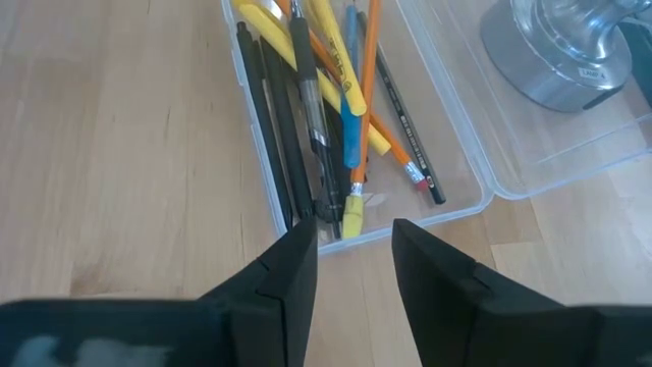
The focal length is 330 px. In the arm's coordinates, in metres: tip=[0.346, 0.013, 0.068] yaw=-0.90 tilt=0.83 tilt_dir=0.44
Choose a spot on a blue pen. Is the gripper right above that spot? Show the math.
Blue pen: at (351, 121)
Spot straight below the gripper: (310, 280)
Offset right in the picture ≈ 0.016 m
Offset up in the picture ≈ 0.086 m
Picture right, in the arm's axes = (cos(yaw), sin(yaw)) = (cos(-0.90), sin(-0.90)) = (0.622, -0.783)
Picture up, in the arm's axes = (-sin(yaw), cos(yaw)) = (0.783, 0.622)
Move = offset right × picture right + offset up × picture up = 0.016 × (0.622, -0.783) + 0.086 × (0.783, 0.622) = (0.077, 0.041) m
Goal = tip + move = (0.346, 0.013) + (0.077, 0.041) = (0.423, 0.054) m
Distance to move = √(0.077² + 0.041²) = 0.087 m
Lined up (within 0.02 m)? 0.087 ≥ 0.02, so no
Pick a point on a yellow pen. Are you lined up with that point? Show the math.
Yellow pen: at (357, 102)
Spot straight below the gripper: (310, 280)
Offset right in the picture ≈ 0.016 m
Offset up in the picture ≈ 0.092 m
Picture right, in the arm's axes = (cos(yaw), sin(yaw)) = (cos(-0.90), sin(-0.90)) = (0.622, -0.783)
Picture up, in the arm's axes = (-sin(yaw), cos(yaw)) = (0.783, 0.622)
Move = offset right × picture right + offset up × picture up = 0.016 × (0.622, -0.783) + 0.092 × (0.783, 0.622) = (0.082, 0.045) m
Goal = tip + move = (0.346, 0.013) + (0.082, 0.045) = (0.428, 0.058) m
Distance to move = √(0.082² + 0.045²) = 0.094 m
Lined up (within 0.02 m)? 0.094 ≥ 0.02, so no
